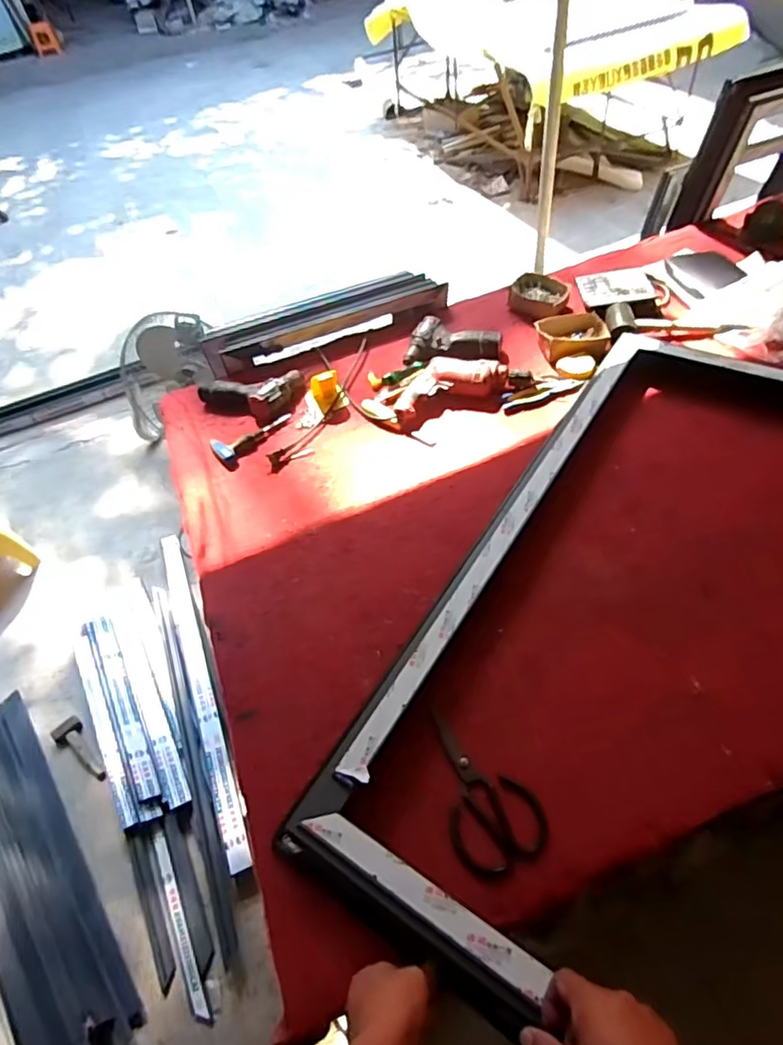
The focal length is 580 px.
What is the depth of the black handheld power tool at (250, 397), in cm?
129.6
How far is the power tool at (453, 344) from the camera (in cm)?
133.7
